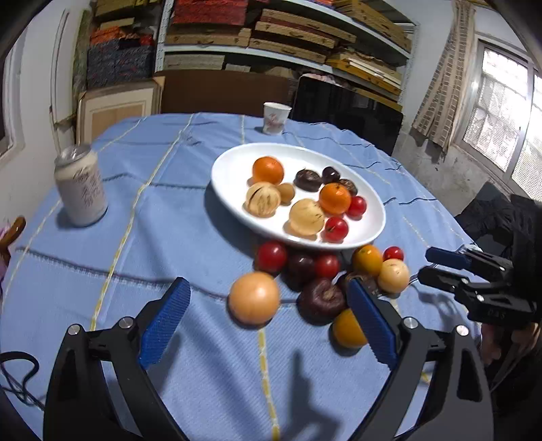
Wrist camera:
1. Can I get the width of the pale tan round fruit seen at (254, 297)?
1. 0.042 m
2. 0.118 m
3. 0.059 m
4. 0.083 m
1
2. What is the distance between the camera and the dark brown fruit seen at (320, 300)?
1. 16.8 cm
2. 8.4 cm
1
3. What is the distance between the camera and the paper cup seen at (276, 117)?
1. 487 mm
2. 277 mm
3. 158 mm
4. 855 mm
1
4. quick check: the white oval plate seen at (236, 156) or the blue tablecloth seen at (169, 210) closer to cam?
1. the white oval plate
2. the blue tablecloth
2
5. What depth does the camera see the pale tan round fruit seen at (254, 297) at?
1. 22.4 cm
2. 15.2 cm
2
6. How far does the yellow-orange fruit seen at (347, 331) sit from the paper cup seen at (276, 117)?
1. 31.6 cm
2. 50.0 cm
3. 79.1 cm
2
